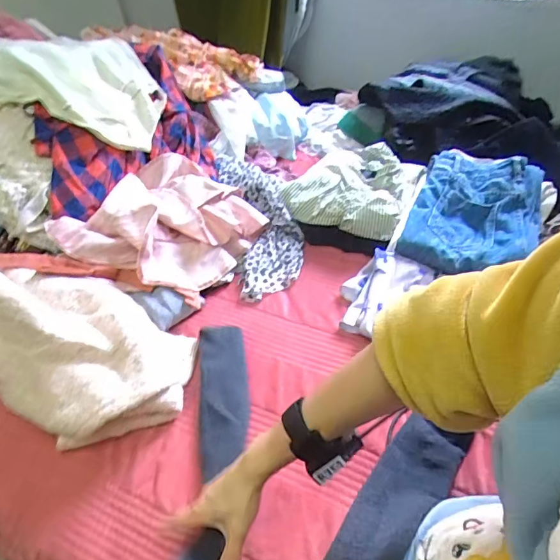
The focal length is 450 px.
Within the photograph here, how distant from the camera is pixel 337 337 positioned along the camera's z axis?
79.3 cm

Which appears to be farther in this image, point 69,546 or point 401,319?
point 69,546

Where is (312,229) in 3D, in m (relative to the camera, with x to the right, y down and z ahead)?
(0.070, -0.106, 0.960)

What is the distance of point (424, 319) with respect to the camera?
38.1 cm

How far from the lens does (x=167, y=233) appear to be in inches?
34.71

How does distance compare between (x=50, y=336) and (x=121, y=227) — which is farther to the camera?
(x=121, y=227)

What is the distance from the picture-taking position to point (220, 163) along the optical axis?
104.7 cm

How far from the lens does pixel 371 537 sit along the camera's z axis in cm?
49.7

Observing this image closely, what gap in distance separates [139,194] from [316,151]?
577mm

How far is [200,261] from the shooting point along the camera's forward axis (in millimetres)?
861

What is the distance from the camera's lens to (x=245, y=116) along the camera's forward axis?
117.3 centimetres

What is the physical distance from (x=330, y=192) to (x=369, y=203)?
9.3 centimetres

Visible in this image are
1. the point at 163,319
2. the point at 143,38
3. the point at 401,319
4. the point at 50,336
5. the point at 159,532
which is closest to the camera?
the point at 401,319

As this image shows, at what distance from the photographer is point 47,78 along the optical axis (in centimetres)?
93.0

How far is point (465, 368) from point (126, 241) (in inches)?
25.99

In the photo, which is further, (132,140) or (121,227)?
(132,140)

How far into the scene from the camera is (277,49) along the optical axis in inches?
74.95

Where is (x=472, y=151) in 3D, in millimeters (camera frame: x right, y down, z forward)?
(440, -294, 1038)

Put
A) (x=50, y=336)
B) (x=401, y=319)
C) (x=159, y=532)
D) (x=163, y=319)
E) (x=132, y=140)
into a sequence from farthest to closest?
(x=132, y=140) > (x=163, y=319) > (x=50, y=336) > (x=159, y=532) > (x=401, y=319)

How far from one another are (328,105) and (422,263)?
699mm

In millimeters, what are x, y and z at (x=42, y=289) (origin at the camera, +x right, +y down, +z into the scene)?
(-395, 15, 750)

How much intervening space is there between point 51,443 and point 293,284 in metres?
0.490

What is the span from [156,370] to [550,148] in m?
0.991
